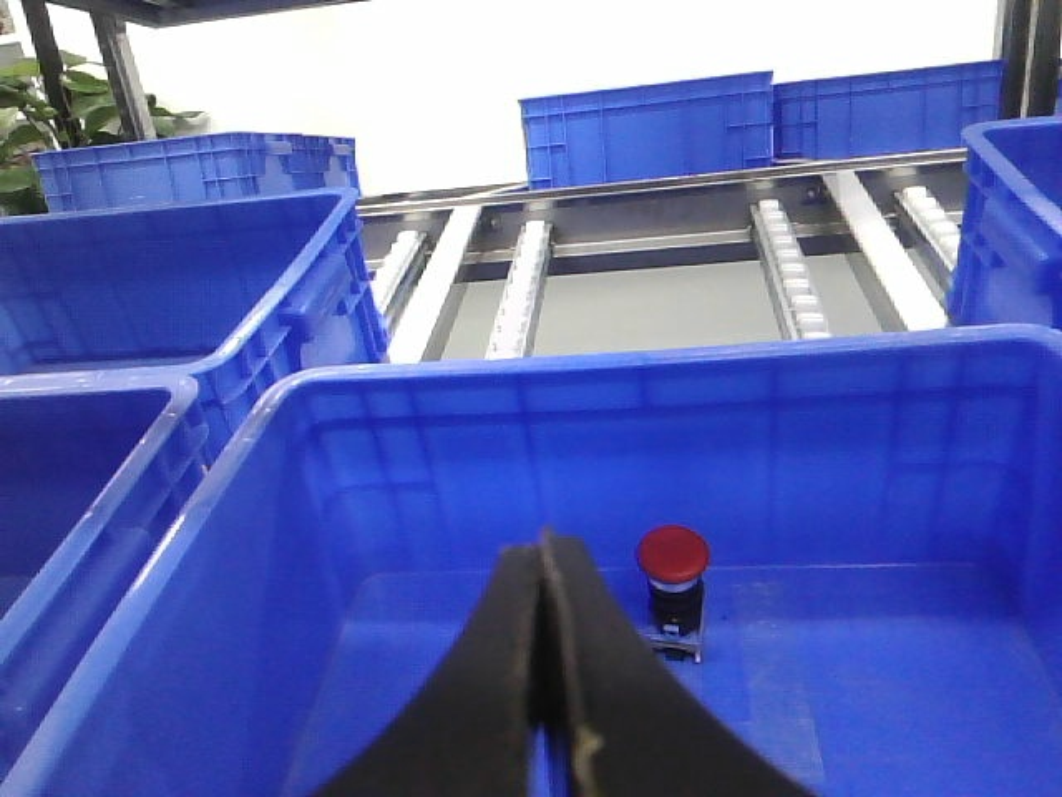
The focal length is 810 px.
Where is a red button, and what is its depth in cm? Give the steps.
Position in the image: (672, 552)
Edge pixels: (638, 554), (709, 554)
Size in pixels = 709 − 638 = 71 px
True size ≈ 3.8 cm
Distance from the camera = focal length × true size ÷ size in pixels = 810 × 3.8 ÷ 71 = 43.4 cm
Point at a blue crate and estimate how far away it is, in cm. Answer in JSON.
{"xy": [868, 482], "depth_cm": 47.2}
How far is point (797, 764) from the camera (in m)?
0.410
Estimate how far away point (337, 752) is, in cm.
44.8
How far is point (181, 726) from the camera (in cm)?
35.1
